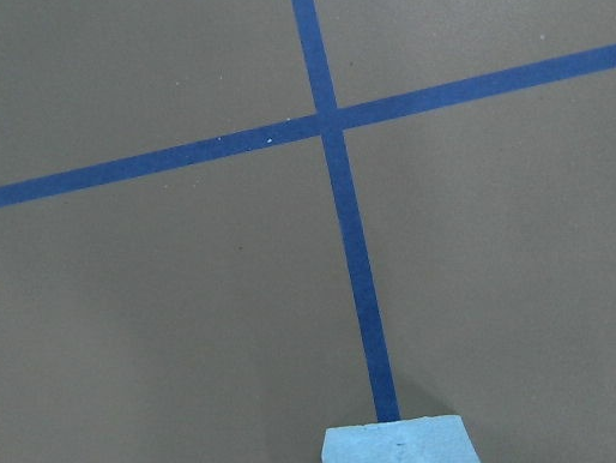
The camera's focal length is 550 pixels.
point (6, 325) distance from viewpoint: 0.271 m
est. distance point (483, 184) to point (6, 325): 0.236 m
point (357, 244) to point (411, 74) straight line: 0.081 m
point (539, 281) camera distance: 0.241 m
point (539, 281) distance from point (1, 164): 0.260 m
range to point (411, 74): 0.249 m
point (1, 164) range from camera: 0.273 m
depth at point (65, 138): 0.269 m
